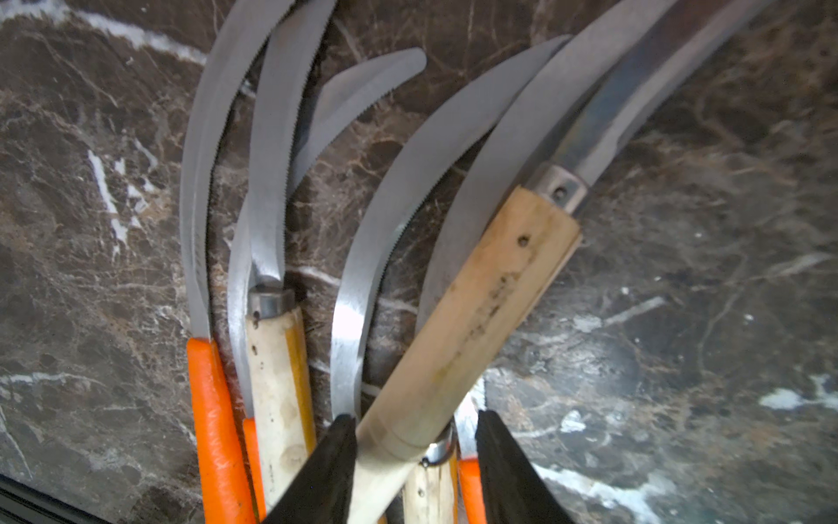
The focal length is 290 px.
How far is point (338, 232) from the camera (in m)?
0.114
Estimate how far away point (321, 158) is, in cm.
10.7
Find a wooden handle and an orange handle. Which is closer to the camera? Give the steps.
Wooden handle: pixel (528, 244), depth ~ 7.7 cm
Orange handle: pixel (225, 488), depth ~ 15.2 cm
Comparison: 7.7 < 15.2
Answer: wooden handle
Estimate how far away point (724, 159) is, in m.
0.082
